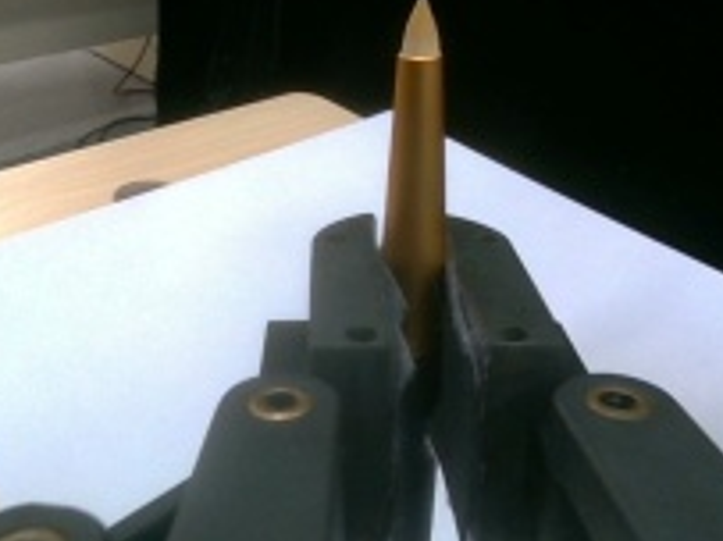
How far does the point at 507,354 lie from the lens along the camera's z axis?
3.01 inches

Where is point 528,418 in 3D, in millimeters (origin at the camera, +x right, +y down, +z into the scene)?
(17, 15, 78)

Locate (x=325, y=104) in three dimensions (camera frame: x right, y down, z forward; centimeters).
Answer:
(-3.4, -15.7, 72.2)

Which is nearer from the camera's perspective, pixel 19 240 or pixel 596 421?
pixel 596 421

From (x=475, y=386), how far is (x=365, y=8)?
138.6 cm

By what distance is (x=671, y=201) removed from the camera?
113.5cm

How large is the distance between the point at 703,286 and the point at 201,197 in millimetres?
346

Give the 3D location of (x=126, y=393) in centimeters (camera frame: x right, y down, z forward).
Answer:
(-10.9, 5.7, 35.6)

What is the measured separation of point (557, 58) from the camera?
3.837ft

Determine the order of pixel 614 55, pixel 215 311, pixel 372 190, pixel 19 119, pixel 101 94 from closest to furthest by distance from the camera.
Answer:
1. pixel 215 311
2. pixel 372 190
3. pixel 614 55
4. pixel 19 119
5. pixel 101 94

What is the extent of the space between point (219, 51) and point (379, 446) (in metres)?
1.536

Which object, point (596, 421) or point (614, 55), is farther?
point (614, 55)

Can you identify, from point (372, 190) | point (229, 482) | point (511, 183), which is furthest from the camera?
point (511, 183)

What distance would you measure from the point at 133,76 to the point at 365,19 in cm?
96.0

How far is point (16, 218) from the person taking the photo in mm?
480

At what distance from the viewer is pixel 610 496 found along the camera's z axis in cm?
6.0

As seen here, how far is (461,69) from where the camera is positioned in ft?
4.223

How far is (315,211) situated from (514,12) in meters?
0.802

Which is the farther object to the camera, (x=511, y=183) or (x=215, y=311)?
(x=511, y=183)

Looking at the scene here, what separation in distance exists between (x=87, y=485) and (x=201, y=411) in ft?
0.204

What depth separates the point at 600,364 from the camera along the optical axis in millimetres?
443

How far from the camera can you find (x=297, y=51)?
5.042 feet

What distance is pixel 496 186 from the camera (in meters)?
0.603
